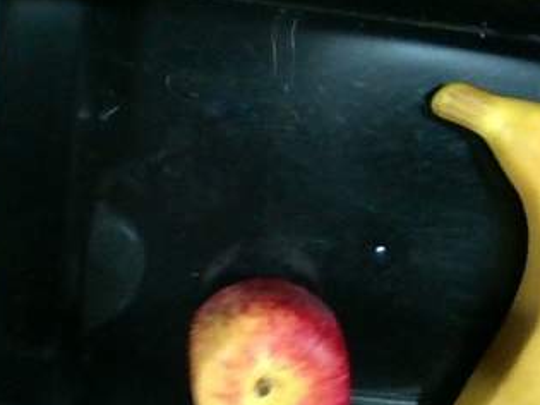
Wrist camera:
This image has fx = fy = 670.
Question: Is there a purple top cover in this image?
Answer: No.

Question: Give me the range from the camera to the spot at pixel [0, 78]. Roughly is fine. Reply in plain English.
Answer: Estimated at 22 centimetres.

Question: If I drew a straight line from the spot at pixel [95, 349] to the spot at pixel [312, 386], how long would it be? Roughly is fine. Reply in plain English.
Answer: I'd say 12 centimetres.

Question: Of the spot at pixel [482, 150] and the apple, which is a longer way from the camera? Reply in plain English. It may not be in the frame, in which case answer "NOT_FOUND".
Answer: The spot at pixel [482, 150] is more distant.

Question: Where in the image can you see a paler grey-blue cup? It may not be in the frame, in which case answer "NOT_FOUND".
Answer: NOT_FOUND

